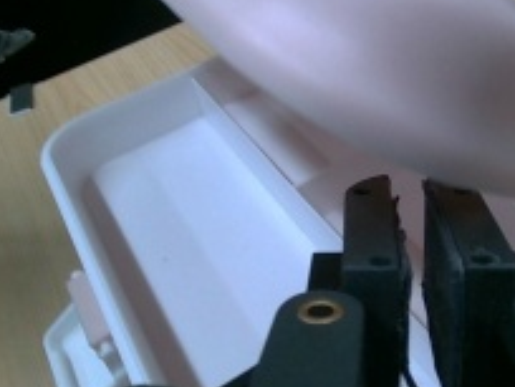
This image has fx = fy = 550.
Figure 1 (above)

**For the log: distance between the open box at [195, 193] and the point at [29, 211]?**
~9 in

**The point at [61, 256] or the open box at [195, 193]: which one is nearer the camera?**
the open box at [195, 193]

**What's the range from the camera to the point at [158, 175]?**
~11 in

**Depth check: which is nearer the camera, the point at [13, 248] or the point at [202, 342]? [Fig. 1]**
the point at [202, 342]

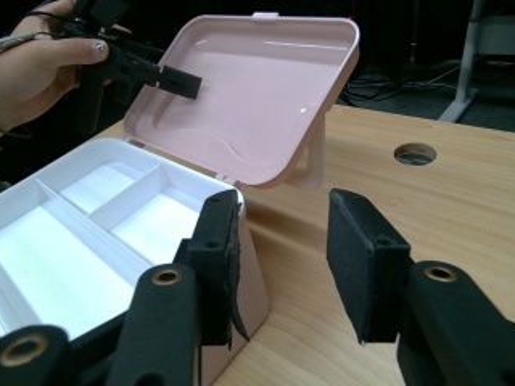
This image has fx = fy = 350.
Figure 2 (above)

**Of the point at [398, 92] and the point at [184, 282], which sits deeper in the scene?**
the point at [398, 92]

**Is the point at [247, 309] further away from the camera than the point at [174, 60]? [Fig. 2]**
no

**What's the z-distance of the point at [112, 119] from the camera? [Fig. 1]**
~11 in

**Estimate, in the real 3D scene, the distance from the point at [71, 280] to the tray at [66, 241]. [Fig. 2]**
~2 in

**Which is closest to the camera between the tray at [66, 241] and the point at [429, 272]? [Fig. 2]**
the point at [429, 272]

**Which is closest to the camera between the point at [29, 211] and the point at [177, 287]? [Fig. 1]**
the point at [177, 287]

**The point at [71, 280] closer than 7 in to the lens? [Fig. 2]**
no

